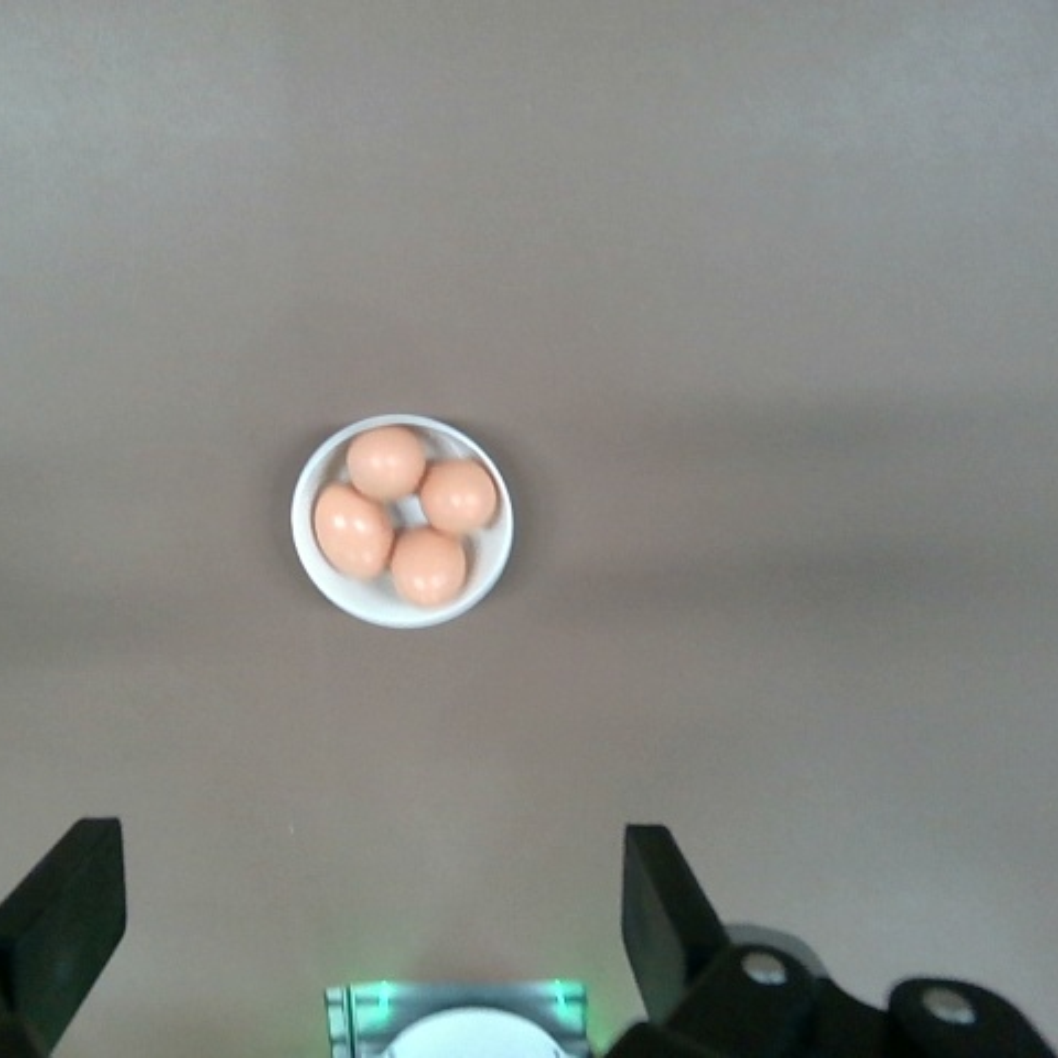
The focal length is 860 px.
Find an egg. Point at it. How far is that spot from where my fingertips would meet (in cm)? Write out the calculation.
Where the fingertips would meet: at (381, 843), depth ~ 16.4 cm
Egg: at (351, 523), depth ~ 46.4 cm
Ahead = object depth - fingertip depth = 46.4 - 16.4 = 30.0 cm
Right of the fingertips ~ -3.6 cm
Down from the fingertips ~ -6.5 cm
Total distance = sqrt(ahead**2 + right**2 + down**2) = sqrt(30.0**2 + (-3.6)**2 + (-6.5)**2) = 30.9 cm
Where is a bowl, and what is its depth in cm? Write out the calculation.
Position in the image: (371, 600)
Edge pixels: (292, 521), (512, 521)
Apparent size = 512 - 292 = 220 px
Actual size ~ 12.1 cm
Distance = focal length * actual size / apparent size = 860 * 12.1 / 220 = 47.3 cm
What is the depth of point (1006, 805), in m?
0.575
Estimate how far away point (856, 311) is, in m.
0.467
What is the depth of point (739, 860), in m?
0.594
